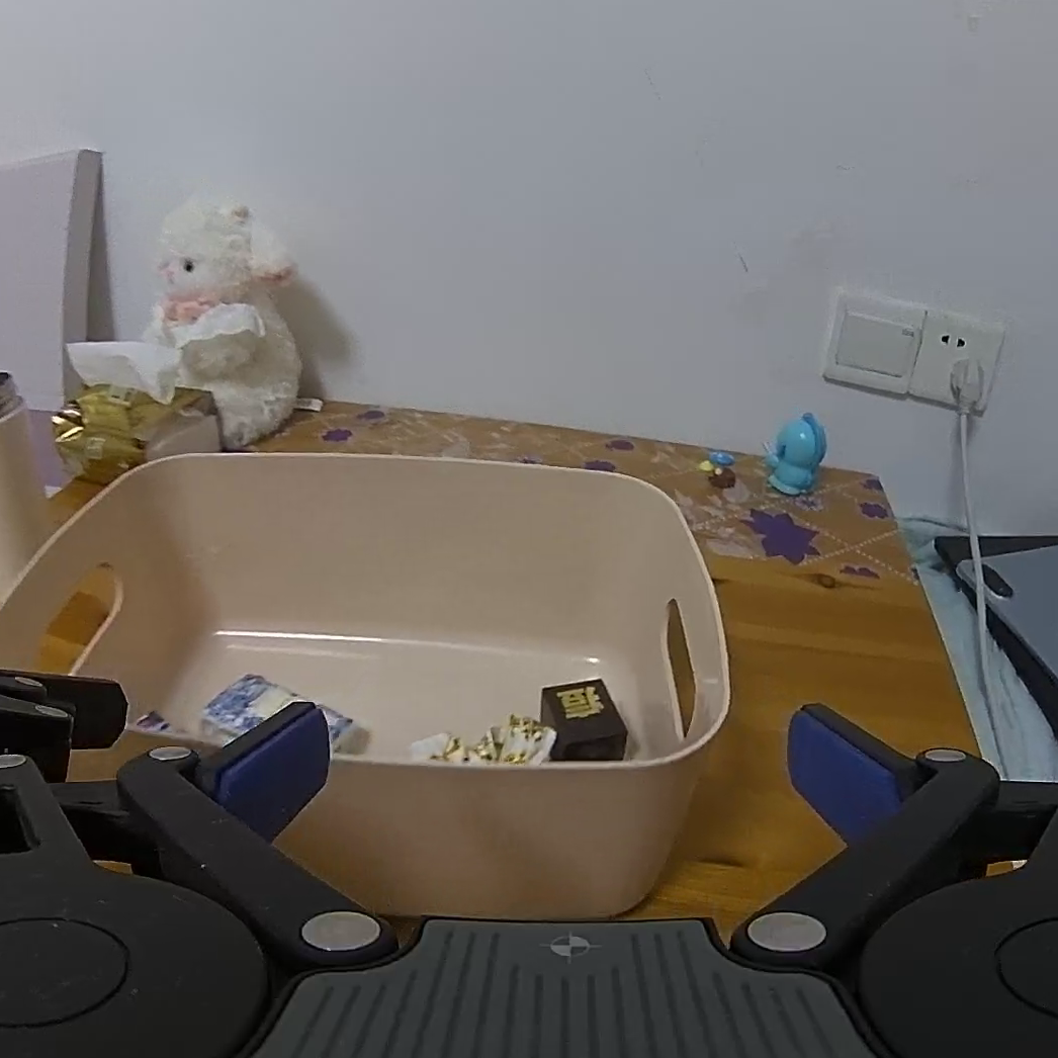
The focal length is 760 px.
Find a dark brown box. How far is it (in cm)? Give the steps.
Position in the image: (593, 733)
Opposite edges: (552, 727), (621, 717)
Size in pixels = √((621 − 552)² + (727 − 717)²) = 70 px
Physical size ≈ 3.4 cm
Depth = focal length × physical size ÷ size in pixels = 760 × 3.4 ÷ 70 = 36.9 cm
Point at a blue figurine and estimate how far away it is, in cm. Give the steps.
Position in the image: (801, 445)
Opposite edges: (782, 491), (811, 413)
Size in pixels = √((811 − 782)² + (491 − 413)²) = 83 px
Physical size ≈ 7.3 cm
Depth = focal length × physical size ÷ size in pixels = 760 × 7.3 ÷ 83 = 66.8 cm
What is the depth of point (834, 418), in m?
0.69
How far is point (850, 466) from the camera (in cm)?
70.9
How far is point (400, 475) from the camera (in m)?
0.39
